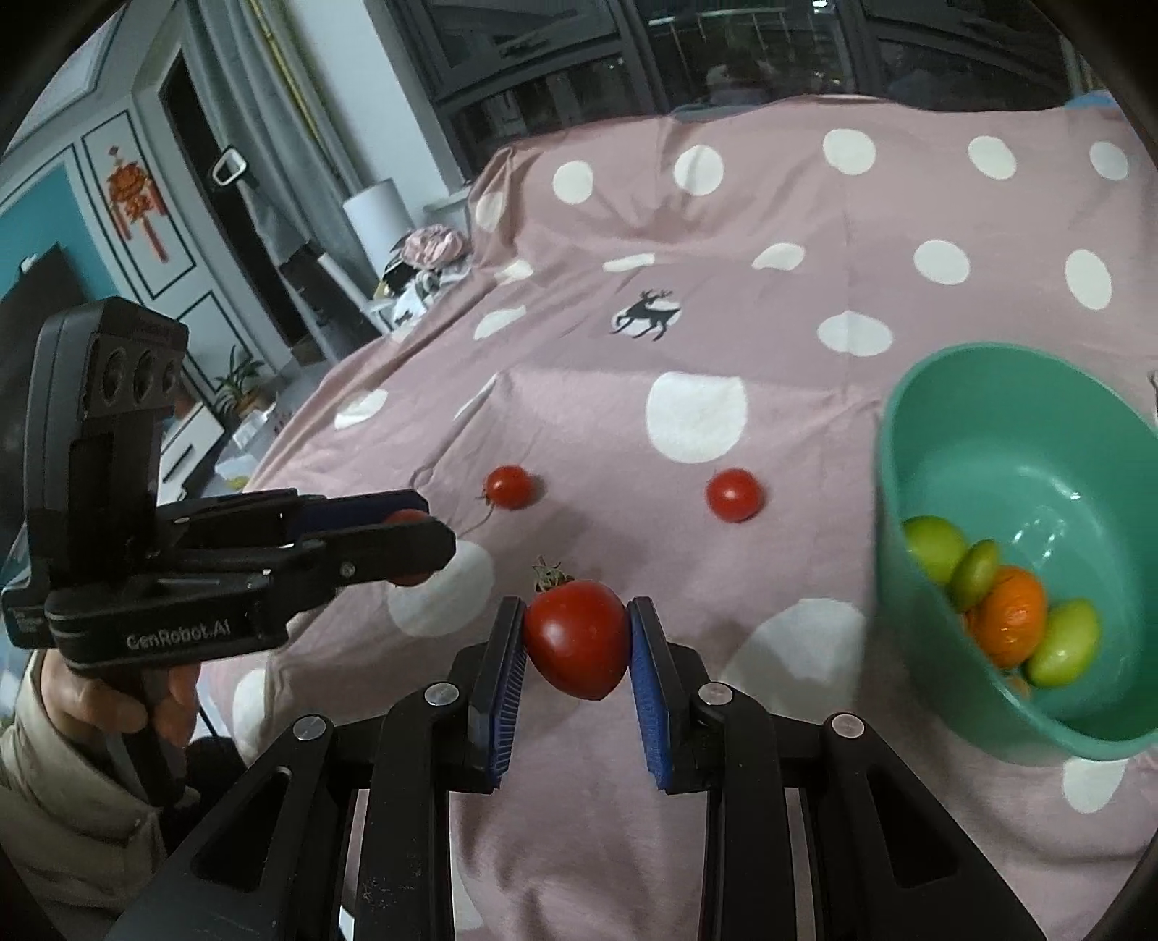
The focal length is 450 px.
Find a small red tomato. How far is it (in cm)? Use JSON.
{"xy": [733, 494], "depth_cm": 21.5}
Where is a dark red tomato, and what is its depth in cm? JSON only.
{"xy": [577, 635], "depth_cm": 10.3}
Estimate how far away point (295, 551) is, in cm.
11.0
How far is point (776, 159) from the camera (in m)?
0.391
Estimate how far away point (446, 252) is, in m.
0.705
